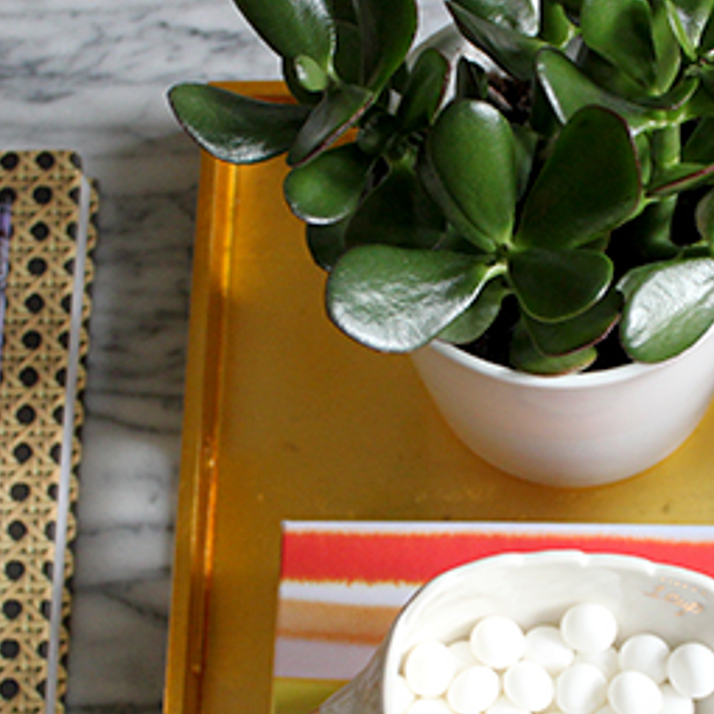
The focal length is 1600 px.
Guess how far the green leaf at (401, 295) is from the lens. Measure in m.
0.418

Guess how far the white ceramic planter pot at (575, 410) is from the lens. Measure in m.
0.495

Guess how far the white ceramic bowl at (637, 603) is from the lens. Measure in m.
0.490

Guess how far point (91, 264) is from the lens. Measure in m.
0.645

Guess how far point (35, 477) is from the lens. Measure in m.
0.615

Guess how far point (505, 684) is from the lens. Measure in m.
0.490

